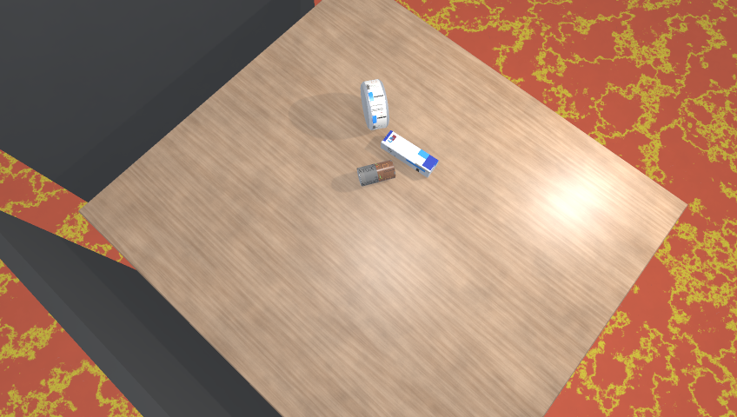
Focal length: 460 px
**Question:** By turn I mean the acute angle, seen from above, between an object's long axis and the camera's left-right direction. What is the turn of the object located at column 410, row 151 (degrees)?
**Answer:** 35

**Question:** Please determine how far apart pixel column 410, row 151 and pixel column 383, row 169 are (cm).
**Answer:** 6.3

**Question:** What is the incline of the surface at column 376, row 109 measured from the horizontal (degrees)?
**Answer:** 43

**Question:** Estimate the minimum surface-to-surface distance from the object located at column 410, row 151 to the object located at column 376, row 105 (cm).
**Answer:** 0.9

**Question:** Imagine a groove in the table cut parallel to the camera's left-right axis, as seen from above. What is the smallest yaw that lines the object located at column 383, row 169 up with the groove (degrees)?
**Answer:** 16

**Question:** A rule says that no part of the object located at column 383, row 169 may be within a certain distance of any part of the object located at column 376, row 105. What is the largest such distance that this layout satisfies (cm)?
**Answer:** 5.9

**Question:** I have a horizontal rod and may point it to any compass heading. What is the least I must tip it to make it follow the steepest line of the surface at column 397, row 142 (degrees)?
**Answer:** 0

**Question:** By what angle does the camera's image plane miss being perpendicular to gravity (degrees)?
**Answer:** 19

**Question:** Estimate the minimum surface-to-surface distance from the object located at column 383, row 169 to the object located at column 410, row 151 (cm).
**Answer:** 1.7

